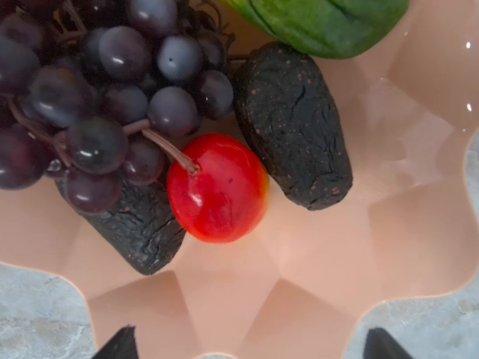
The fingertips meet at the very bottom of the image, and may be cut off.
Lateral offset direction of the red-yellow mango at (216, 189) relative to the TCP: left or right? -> left
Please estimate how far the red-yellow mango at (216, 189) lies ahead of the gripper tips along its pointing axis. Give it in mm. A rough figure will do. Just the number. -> 49
